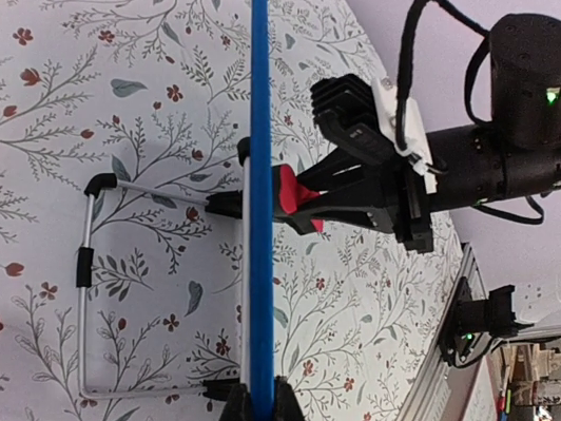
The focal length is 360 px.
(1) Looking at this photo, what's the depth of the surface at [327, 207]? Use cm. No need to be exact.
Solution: 25
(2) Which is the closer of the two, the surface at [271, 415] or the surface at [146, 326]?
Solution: surface at [271, 415]
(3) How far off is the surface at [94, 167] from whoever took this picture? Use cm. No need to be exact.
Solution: 23
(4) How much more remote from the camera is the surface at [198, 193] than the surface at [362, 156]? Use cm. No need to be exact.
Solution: 11
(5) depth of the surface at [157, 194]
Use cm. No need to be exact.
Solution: 26
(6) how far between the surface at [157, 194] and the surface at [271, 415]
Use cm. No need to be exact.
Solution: 22
